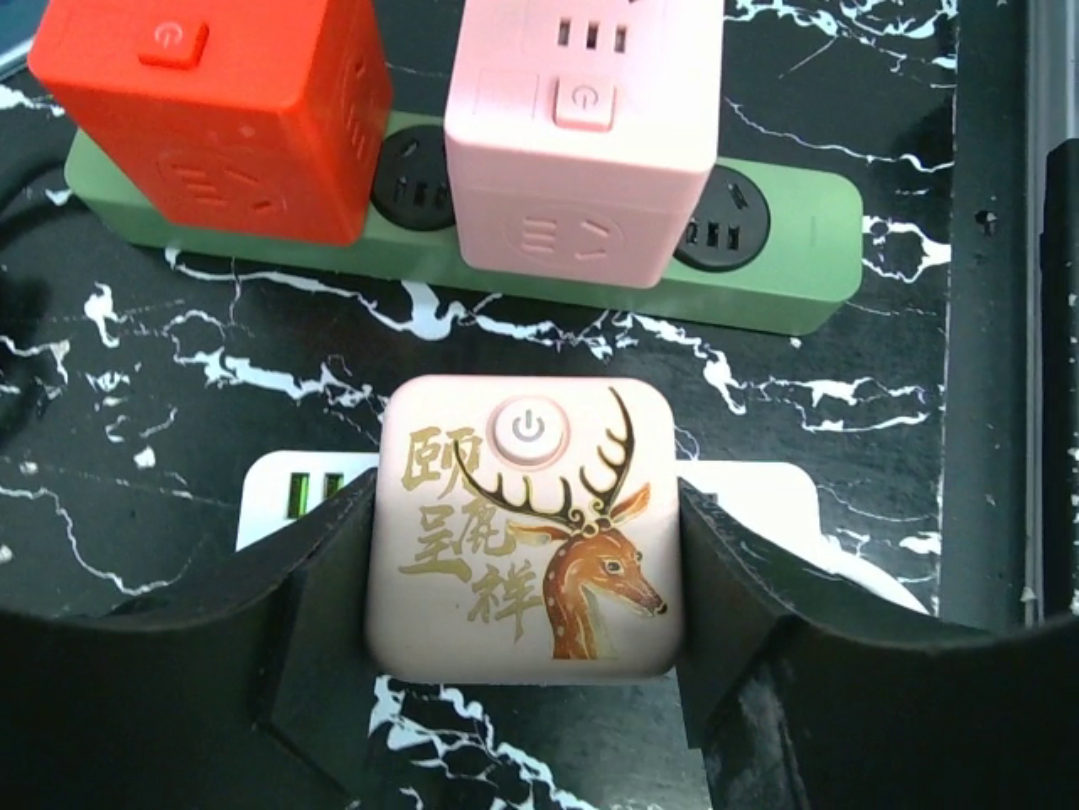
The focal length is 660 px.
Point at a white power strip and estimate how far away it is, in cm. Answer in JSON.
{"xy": [287, 481], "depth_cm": 17.7}
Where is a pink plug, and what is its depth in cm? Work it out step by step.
Pixel: (582, 110)
Edge pixels: (445, 135), (716, 145)
Apparent size = sqrt((716 - 445)^2 + (145 - 135)^2) = 271 px
Actual size: about 5.8 cm
Depth = focal length * actual size / apparent size = 660 * 5.8 / 271 = 14.1 cm
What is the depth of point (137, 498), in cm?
20.5
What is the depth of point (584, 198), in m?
0.15
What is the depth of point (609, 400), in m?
0.12
